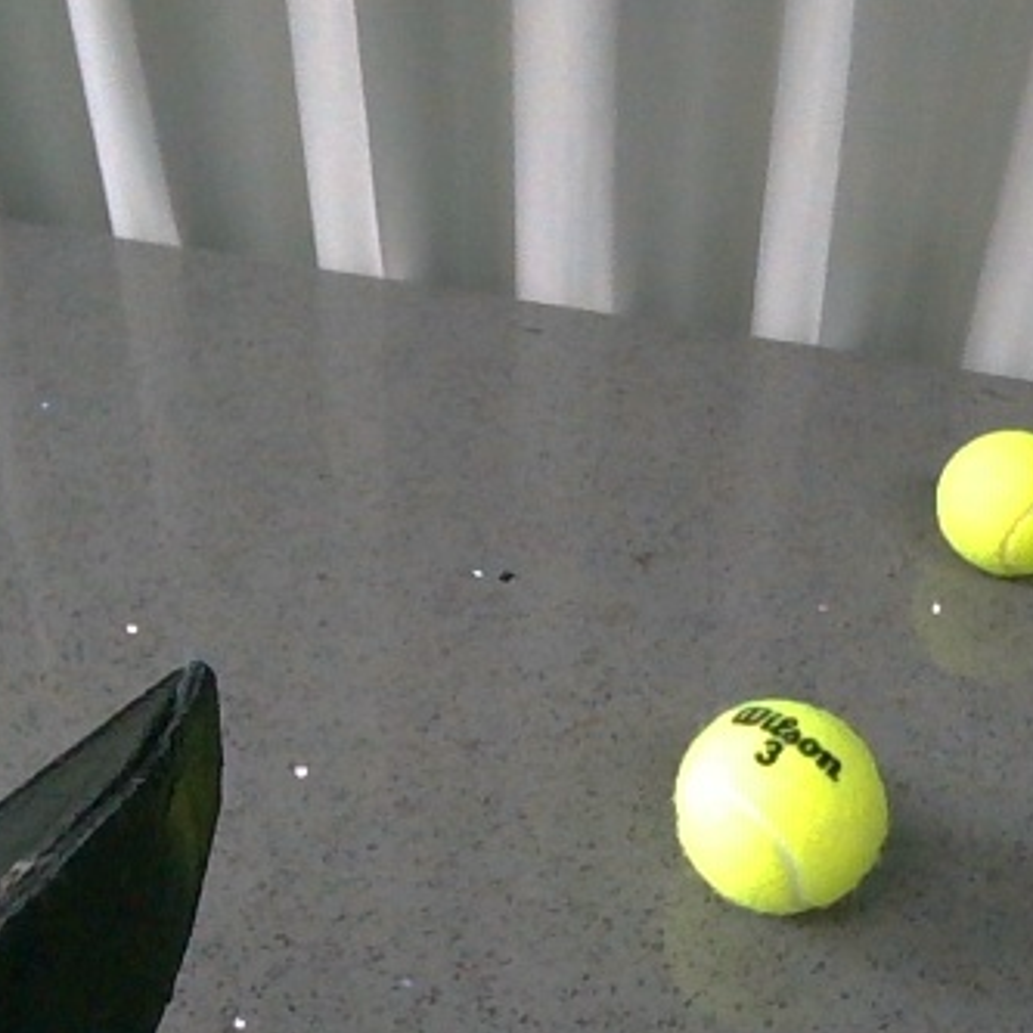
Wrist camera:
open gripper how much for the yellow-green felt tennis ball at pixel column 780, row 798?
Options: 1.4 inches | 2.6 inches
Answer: 2.6 inches
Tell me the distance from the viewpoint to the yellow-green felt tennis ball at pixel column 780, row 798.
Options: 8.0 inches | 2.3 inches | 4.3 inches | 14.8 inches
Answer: 14.8 inches
